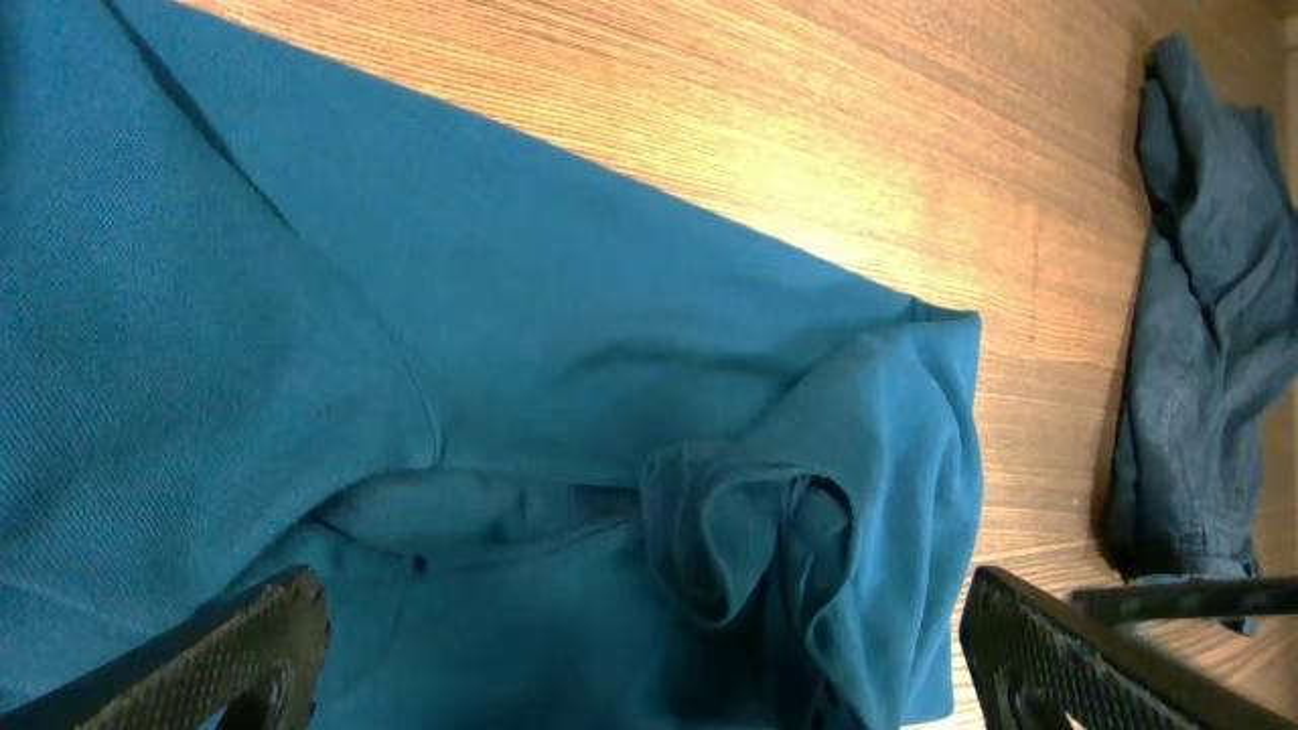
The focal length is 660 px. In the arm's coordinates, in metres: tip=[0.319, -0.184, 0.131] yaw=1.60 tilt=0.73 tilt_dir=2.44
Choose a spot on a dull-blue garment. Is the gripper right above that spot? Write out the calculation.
Dull-blue garment: at (402, 361)
Spot straight below the gripper: (435, 496)
Offset right in the image ≈ -0.012 m
Offset up in the image ≈ 0.041 m
Image right, in the arm's axes = (cos(yaw), sin(yaw)) = (cos(1.60), sin(1.60)) = (-0.029, 1.000)
Image up, in the arm's axes = (-sin(yaw), cos(yaw)) = (-1.000, -0.029)
Move = offset right × image right + offset up × image up = -0.012 × (-0.029, 1.000) + 0.041 × (-1.000, -0.029) = (-0.041, -0.013) m
Target = tip + move = (0.319, -0.184) + (-0.041, -0.013) = (0.278, -0.197) m
Distance to move = √((-0.041)² + (-0.013)²) = 0.043 m
Lined up (within 0.02 m)? 0.043 ≥ 0.02, so no
